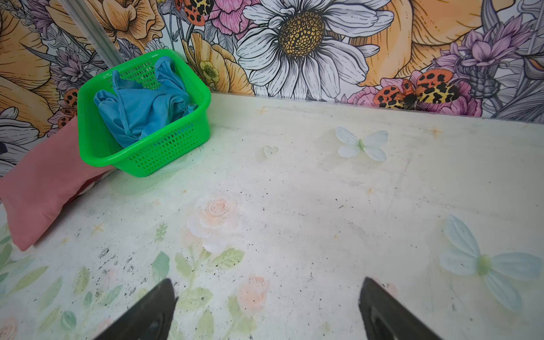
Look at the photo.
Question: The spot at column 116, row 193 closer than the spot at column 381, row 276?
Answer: No.

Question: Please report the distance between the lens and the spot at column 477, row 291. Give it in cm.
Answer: Approx. 24.1 cm.

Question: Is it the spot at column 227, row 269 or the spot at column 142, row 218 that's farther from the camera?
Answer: The spot at column 142, row 218.

